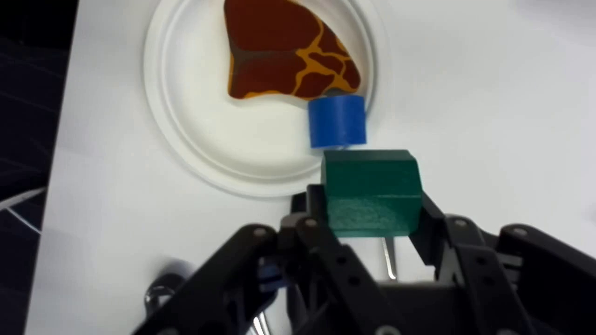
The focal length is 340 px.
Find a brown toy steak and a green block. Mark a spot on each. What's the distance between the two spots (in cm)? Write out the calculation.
Brown toy steak: at (290, 57), depth ≈ 20.7 cm
Green block: at (369, 177), depth ≈ 14.7 cm
Difference across the image ≈ 8.0 cm
Depth difference = 20.7 - 14.7 = 6.0 cm
Distance = √(difference across the image² + depth difference²) = √(8.0² + 6.0²) = 10.0 cm
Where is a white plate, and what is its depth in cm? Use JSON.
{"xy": [239, 138], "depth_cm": 22.8}
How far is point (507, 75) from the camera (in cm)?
22.7
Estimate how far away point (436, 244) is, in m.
0.130
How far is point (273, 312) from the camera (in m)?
0.264
